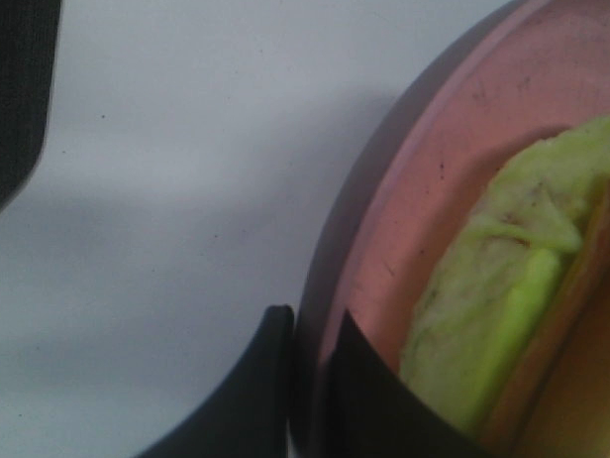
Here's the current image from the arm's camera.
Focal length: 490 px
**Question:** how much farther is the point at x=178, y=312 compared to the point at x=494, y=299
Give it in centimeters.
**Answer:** 12.6 centimetres.

